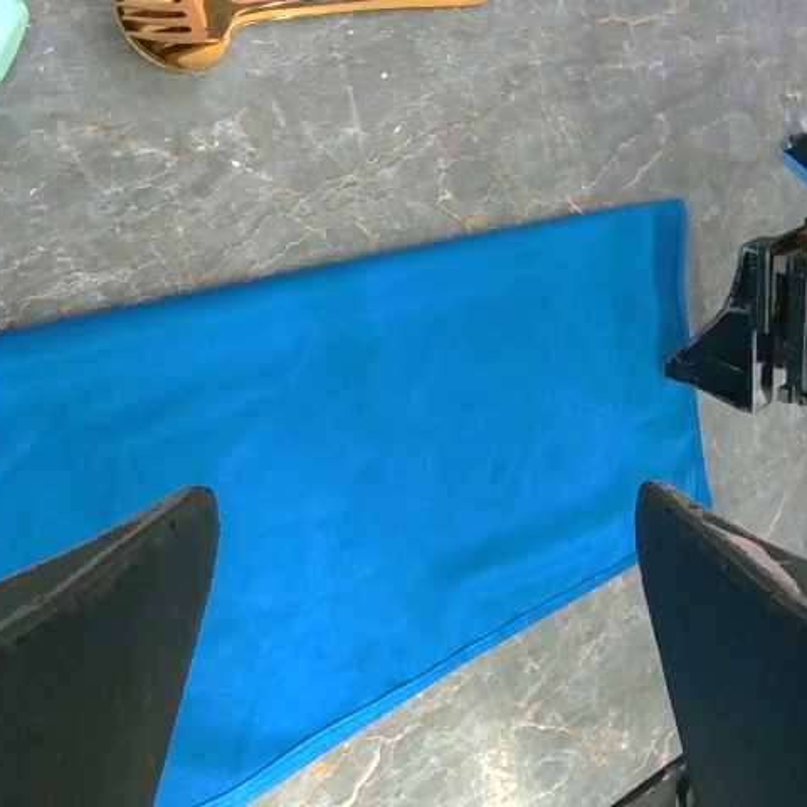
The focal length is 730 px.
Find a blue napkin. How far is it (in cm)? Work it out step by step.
Location: (422, 412)
Edges: (207, 292), (303, 763)
Apparent size = sqrt((303 - 207)**2 + (763 - 292)**2) = 481 px
True size ~ 23.8 cm
Depth = focal length * true size / apparent size = 730 * 23.8 / 481 = 36.1 cm
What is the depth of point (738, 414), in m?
0.561
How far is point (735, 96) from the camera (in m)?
0.539
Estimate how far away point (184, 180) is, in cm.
32.2
